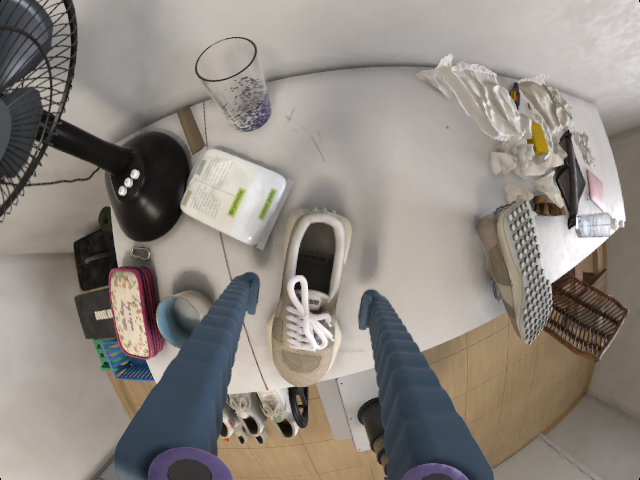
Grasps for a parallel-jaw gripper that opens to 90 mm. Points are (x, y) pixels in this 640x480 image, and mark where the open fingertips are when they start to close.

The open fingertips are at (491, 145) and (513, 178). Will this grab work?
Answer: Yes

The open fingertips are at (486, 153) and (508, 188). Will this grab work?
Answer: No

